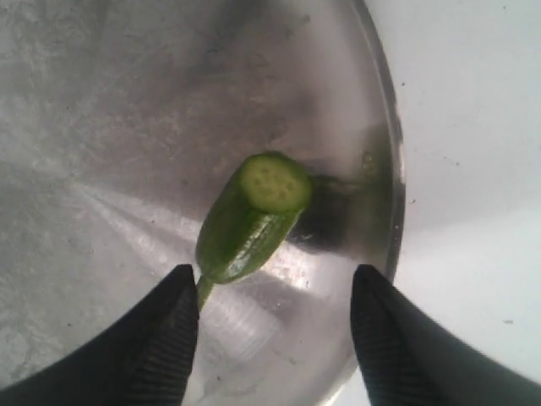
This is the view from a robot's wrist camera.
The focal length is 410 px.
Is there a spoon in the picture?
No, there is no spoon in view.
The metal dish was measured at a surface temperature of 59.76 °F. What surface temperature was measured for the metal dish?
59.76 °F
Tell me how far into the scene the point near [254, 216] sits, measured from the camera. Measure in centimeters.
13.6 cm
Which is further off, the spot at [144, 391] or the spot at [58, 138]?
The spot at [58, 138]
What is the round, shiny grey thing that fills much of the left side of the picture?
It is a metal plate or shallow dish with a raised rim.
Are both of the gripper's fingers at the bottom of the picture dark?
Yes, both are dark.
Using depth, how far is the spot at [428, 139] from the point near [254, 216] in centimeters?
6.0 cm
